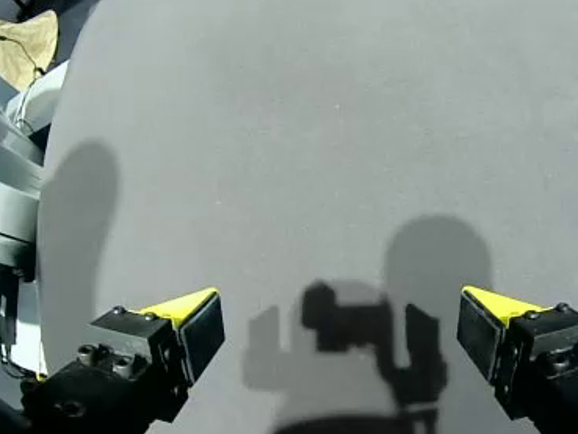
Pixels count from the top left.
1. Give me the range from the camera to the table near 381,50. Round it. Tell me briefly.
The distance from the camera to the table near 381,50 is 25 centimeters.
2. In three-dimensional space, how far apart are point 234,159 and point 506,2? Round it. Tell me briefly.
Point 506,2 lies at a distance from point 234,159 of about 31 centimeters.
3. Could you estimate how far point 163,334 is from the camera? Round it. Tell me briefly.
In camera coordinates, point 163,334 has a depth of 8 centimeters.
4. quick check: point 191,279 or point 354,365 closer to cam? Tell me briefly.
Of point 354,365 and point 191,279, the one nearer the lens is point 354,365.
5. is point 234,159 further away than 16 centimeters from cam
Yes.
